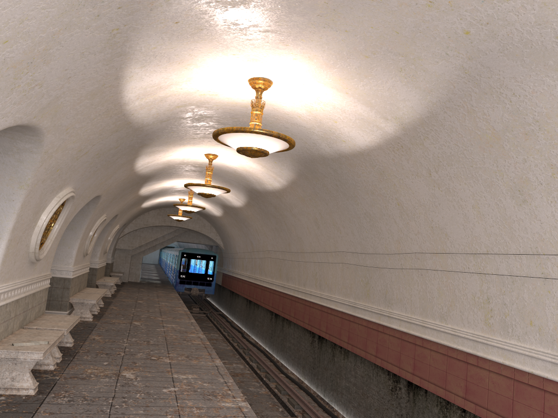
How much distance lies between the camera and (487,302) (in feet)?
18.6

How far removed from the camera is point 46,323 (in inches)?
303

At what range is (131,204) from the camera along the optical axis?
54.5 ft

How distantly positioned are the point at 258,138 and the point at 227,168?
6.43m

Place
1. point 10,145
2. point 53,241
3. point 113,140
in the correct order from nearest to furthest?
point 10,145 → point 113,140 → point 53,241

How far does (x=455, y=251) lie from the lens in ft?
20.1

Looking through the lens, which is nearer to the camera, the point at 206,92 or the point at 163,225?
the point at 206,92

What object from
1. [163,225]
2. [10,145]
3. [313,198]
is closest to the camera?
[10,145]

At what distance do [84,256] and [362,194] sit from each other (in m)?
8.57

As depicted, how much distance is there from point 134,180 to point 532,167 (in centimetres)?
934

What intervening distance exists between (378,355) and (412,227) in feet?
8.23

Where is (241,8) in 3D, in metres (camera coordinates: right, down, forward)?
(-0.32, -1.71, 4.11)

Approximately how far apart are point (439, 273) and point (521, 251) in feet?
5.28

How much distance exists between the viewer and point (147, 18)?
12.6ft

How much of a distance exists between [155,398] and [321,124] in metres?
4.24

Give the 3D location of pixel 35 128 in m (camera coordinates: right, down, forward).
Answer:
(-2.28, -0.75, 4.52)

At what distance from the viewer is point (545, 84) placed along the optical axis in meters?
3.80

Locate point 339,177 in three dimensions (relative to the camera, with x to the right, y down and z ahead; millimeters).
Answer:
(1020, -535, 8114)

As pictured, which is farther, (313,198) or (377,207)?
(313,198)

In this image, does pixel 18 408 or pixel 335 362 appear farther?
pixel 335 362

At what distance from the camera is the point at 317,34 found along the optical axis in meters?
4.56

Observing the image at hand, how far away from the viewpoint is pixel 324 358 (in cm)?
1068

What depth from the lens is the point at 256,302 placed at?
17180mm
